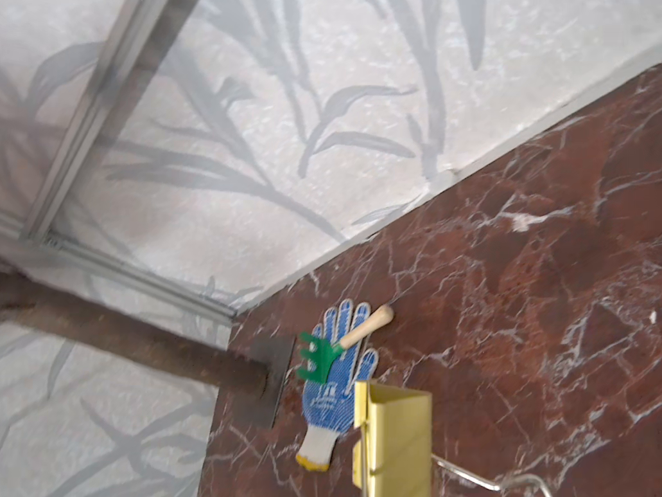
Q1. Let me know the depth of point (99,107). In cm, please. Leave out the unit.
A1. 55.7

Q2. depth from camera for point (651,175)
In cm, please. Leave out the unit.
A2. 37.2

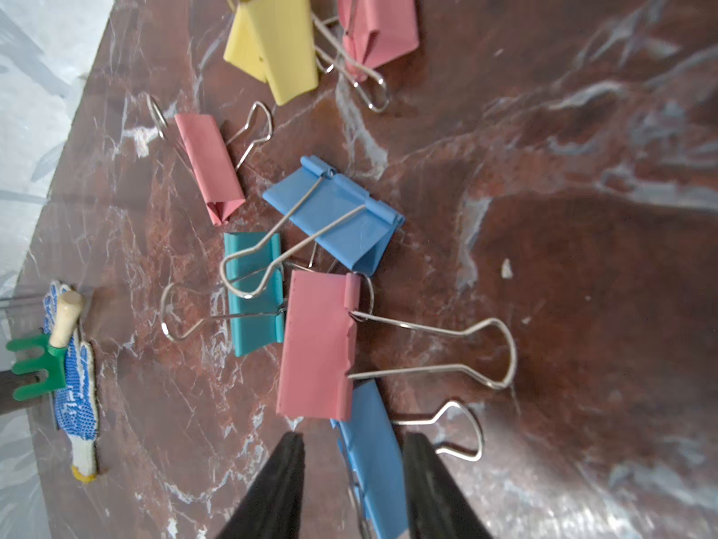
Q3. Let me know the depth of point (151,75). In cm, please. Leave out the unit.
A3. 20.6

Q4. depth from camera for point (7,131)
In cm, please. Leave out the unit.
A4. 31.9

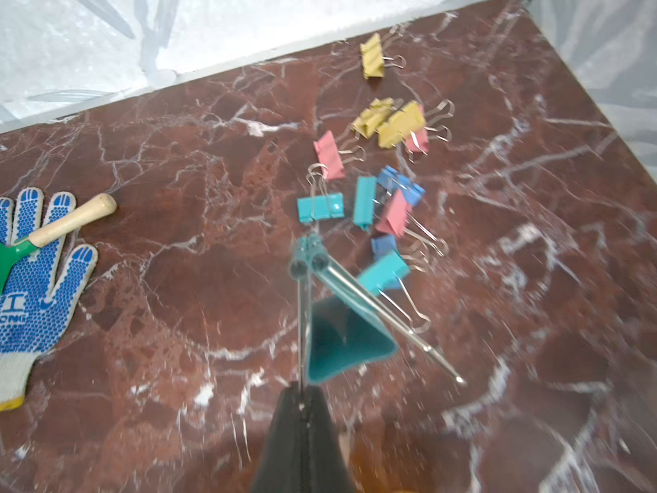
Q5. Let me know the depth of point (24,253). In cm, please. Leave out the unit.
A5. 27.1

Q6. depth from camera for point (314,63)
In cm, please. Leave out the unit.
A6. 38.6

